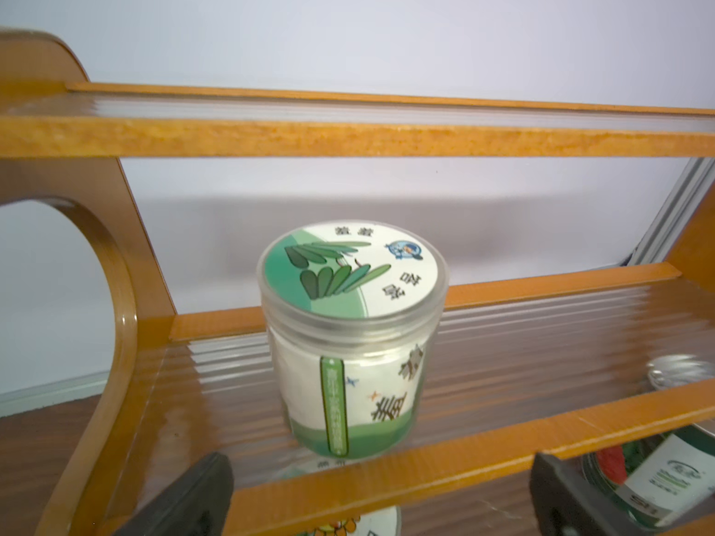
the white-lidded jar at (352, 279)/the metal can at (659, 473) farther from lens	The metal can.
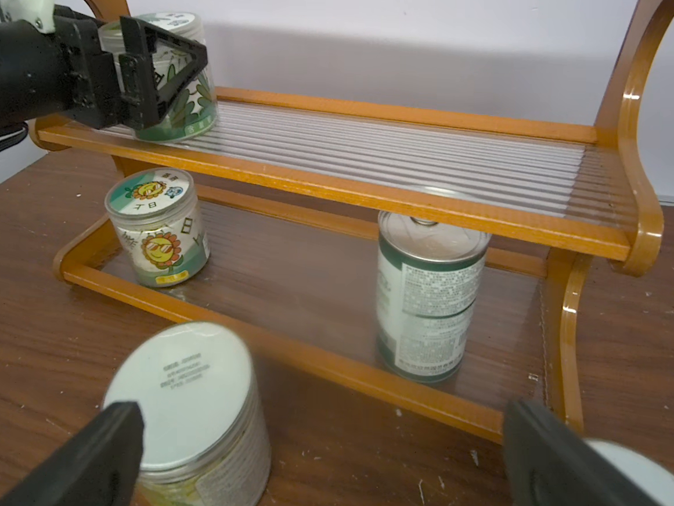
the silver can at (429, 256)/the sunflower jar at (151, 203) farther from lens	The sunflower jar.
